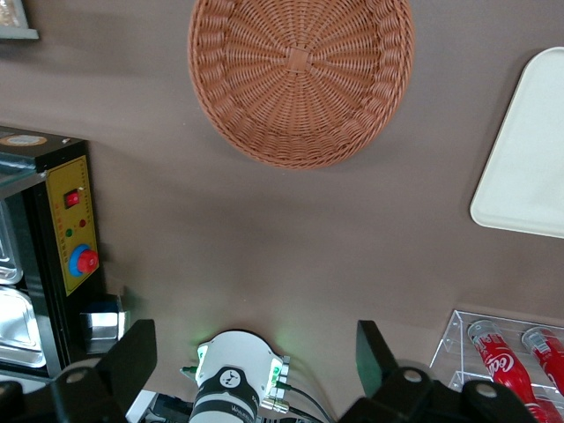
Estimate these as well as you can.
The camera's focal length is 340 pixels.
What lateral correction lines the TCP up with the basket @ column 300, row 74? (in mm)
37 mm right
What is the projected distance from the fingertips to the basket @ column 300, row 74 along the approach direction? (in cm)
approximately 36.8 cm
